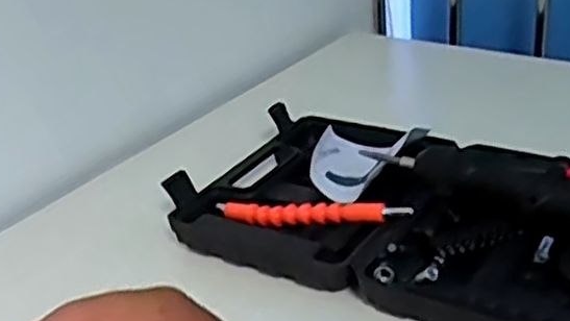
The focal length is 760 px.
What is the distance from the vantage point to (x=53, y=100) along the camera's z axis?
1501 mm

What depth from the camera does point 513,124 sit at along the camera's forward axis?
1.12 metres

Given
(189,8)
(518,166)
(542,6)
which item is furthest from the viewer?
(189,8)

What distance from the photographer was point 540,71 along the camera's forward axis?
97.4 cm

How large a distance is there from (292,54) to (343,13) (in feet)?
0.50

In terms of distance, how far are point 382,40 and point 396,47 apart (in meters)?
0.02

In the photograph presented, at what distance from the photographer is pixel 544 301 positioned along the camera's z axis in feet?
1.65

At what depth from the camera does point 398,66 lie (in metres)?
1.18

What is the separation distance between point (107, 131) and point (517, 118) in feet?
2.64

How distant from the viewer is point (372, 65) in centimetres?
121.1

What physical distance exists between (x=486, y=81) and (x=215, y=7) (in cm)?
51.8

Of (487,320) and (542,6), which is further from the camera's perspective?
(542,6)

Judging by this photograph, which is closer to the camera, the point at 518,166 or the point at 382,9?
the point at 518,166

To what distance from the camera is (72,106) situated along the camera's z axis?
1495 millimetres

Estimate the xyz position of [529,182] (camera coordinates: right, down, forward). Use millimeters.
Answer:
(173, 16, 525)

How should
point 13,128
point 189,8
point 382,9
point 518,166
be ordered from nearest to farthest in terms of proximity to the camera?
point 518,166 < point 382,9 < point 189,8 < point 13,128

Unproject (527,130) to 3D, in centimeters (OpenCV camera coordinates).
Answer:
(36.3, -4.5, 111.2)

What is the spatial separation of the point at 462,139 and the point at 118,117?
26.67 inches

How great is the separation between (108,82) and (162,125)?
0.13m

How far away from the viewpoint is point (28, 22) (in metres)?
1.43

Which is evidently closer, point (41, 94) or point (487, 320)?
point (487, 320)

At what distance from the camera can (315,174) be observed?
65.3 centimetres

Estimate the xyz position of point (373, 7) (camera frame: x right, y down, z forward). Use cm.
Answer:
(13.6, -23.4, 115.8)
